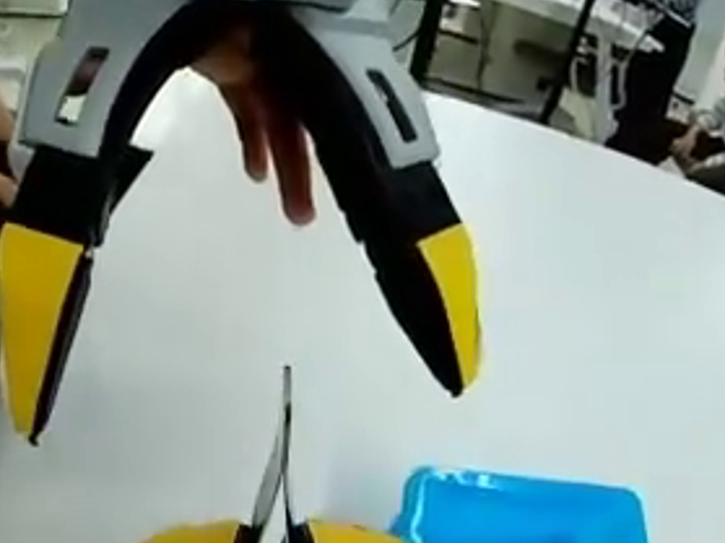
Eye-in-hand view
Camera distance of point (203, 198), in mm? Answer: 400 mm
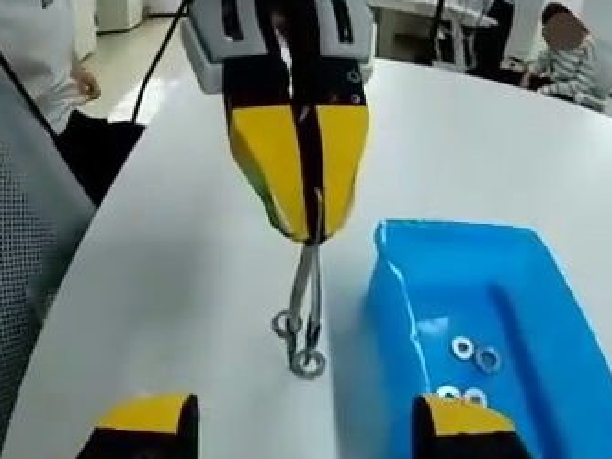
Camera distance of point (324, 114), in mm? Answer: 133 mm
